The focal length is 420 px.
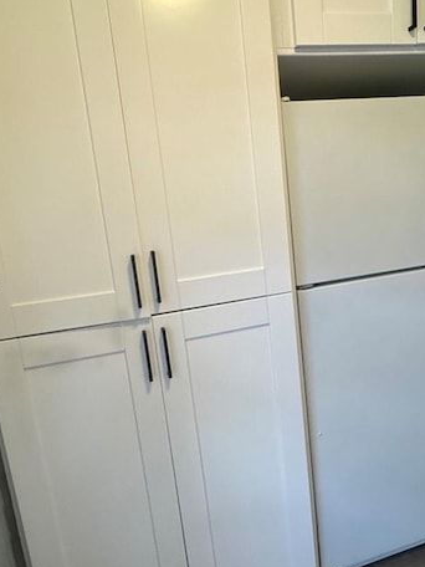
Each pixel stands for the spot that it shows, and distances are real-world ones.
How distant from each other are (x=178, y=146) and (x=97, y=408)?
2.41 feet

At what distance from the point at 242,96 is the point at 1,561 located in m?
1.38

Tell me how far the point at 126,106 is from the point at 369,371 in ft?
3.65

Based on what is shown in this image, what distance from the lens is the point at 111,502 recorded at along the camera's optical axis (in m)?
1.19

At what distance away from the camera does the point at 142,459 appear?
119cm

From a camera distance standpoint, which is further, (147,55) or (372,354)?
(372,354)

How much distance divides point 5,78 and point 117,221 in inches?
15.9

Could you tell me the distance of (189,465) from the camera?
1.23 meters

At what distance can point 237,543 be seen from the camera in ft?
4.28

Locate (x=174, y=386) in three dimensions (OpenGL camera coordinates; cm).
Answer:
(-10, -29, -118)

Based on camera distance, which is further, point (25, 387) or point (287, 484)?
point (287, 484)

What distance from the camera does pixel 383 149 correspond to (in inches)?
50.9

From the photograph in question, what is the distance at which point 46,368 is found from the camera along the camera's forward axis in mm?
1109

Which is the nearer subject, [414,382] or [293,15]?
[293,15]

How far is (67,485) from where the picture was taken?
116 cm

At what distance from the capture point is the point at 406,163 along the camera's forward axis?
1.32 meters

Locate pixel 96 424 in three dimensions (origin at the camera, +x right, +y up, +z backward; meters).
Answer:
(-0.31, -0.39, -1.15)

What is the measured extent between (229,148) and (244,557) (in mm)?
1256

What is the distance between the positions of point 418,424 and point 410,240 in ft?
2.21

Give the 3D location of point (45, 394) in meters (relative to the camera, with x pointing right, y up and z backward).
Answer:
(-0.43, -0.29, -1.11)

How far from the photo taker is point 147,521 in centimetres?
122
